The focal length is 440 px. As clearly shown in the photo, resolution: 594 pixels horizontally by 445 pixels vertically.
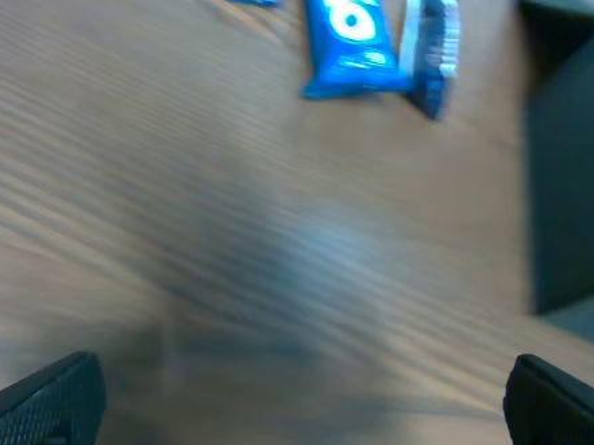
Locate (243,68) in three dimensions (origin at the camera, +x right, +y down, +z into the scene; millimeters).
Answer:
(-31, -91, 257)

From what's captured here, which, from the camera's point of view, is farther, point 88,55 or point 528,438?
point 88,55

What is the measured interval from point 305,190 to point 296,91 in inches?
2.75

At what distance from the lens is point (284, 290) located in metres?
0.20

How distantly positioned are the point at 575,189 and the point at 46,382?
267 millimetres

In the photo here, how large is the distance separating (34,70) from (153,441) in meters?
0.18

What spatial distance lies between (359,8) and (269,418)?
0.22 meters

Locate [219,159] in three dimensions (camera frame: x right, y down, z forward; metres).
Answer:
(-0.039, -0.032, 0.222)

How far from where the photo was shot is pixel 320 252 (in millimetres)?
217

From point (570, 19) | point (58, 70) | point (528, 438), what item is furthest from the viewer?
point (570, 19)

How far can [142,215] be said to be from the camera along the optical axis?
196mm

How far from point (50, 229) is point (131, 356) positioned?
62 millimetres

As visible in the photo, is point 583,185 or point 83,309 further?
point 583,185

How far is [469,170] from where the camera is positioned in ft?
0.93

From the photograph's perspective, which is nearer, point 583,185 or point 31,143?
point 31,143

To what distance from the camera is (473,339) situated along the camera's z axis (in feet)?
0.74

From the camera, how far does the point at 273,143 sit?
0.24 meters

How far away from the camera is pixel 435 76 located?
0.28m

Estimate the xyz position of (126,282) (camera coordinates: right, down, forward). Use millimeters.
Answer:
(-70, 25, 180)

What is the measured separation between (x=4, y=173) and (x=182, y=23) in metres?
0.13

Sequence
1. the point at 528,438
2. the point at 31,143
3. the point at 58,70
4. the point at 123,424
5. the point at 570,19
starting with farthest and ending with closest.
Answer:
the point at 570,19, the point at 58,70, the point at 31,143, the point at 123,424, the point at 528,438

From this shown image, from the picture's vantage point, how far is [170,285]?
186mm

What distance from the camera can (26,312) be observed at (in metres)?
0.16
